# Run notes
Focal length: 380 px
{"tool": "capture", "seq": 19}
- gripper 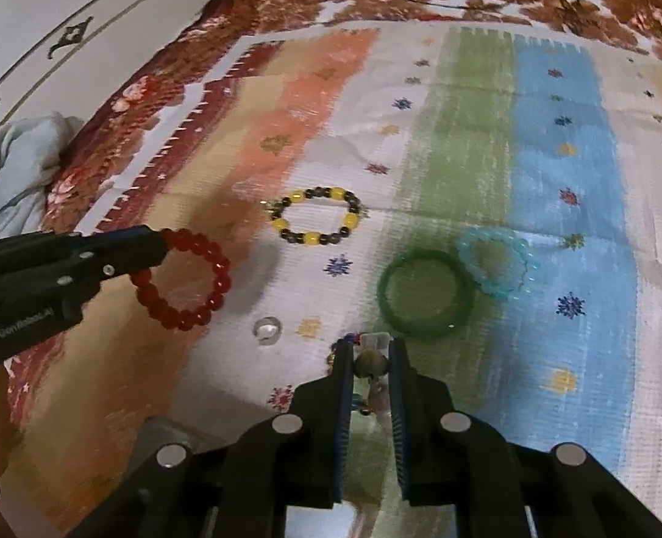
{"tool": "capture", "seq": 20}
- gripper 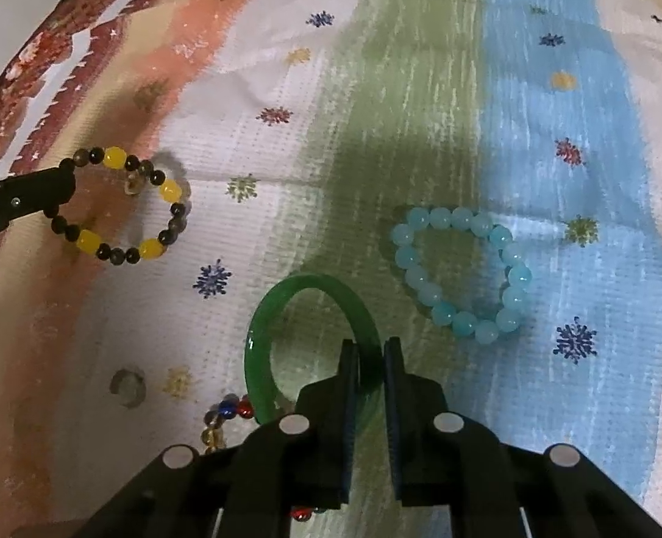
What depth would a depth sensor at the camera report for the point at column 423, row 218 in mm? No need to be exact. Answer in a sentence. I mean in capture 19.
The depth of the point at column 423, row 218 is 322 millimeters.

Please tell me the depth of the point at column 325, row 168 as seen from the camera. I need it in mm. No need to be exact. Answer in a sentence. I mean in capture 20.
Relative to the camera, the point at column 325, row 168 sits at a depth of 213 millimeters.

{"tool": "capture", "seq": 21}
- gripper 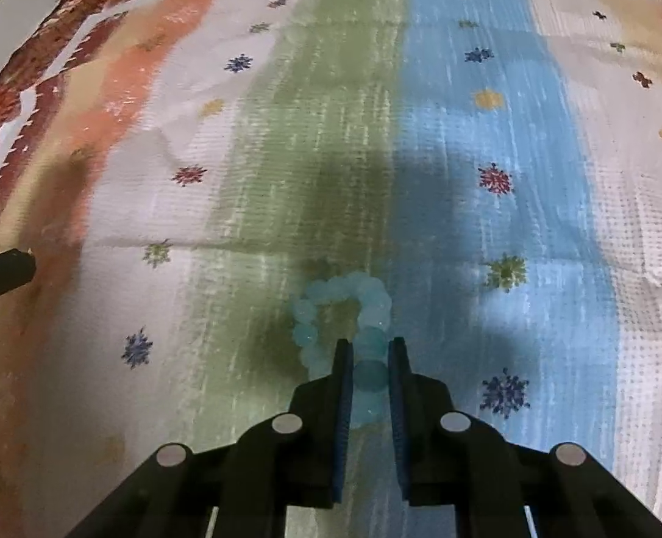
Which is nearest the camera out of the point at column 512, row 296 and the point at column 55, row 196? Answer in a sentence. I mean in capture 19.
Of the point at column 512, row 296 and the point at column 55, row 196, the shallower in depth is the point at column 512, row 296.

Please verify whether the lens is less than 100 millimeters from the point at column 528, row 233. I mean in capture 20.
Nope

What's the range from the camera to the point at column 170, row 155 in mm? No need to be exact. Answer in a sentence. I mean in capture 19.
The point at column 170, row 155 appears at a camera distance of 493 millimeters.

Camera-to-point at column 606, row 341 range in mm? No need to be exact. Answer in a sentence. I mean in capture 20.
The point at column 606, row 341 appears at a camera distance of 147 millimeters.

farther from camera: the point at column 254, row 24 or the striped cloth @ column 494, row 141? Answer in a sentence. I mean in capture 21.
Between the point at column 254, row 24 and the striped cloth @ column 494, row 141, the one lying at greater depth is the point at column 254, row 24.

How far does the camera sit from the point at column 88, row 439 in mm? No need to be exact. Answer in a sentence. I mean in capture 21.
Seen from the camera, the point at column 88, row 439 lies at a depth of 173 millimeters.

